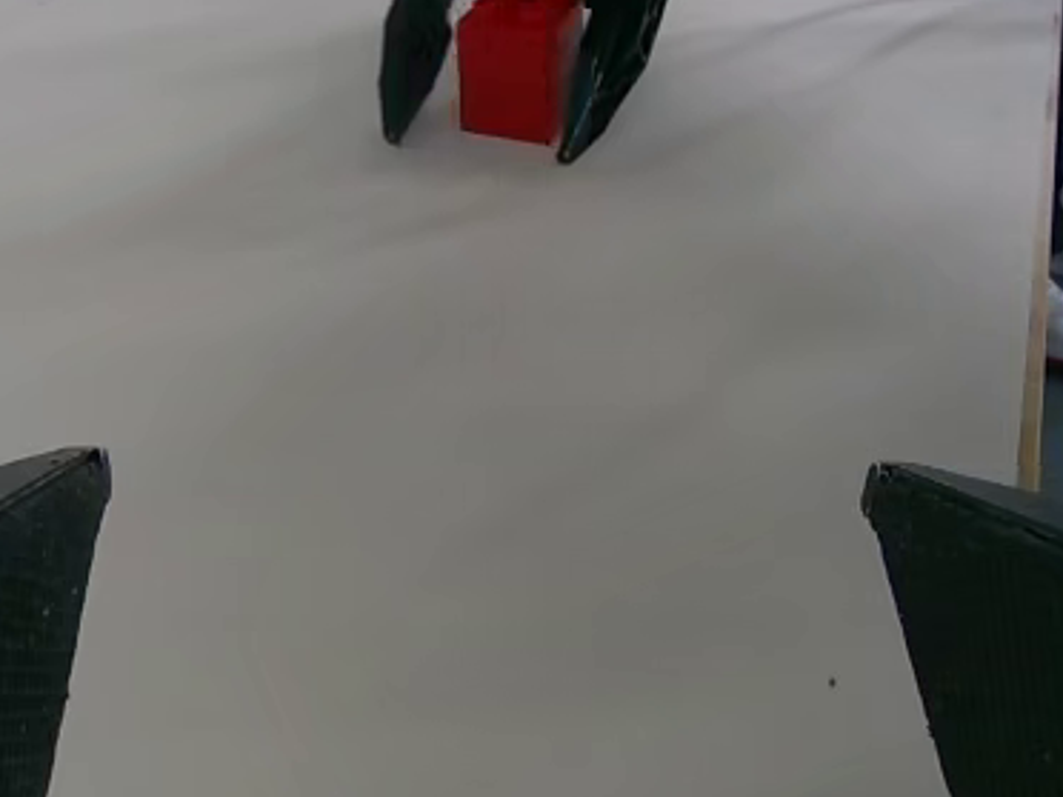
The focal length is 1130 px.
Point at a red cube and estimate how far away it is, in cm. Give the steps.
Position in the image: (521, 55)
Endpoints: (458, 49), (571, 68)
Apparent size = √((571 − 458)² + (68 − 49)²) = 115 px
Actual size ≈ 3.7 cm
Distance from the camera = focal length × actual size / apparent size = 1130 × 3.7 / 115 = 36.4 cm
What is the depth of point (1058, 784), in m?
0.073
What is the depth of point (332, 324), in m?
0.304
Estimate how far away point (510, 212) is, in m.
0.338
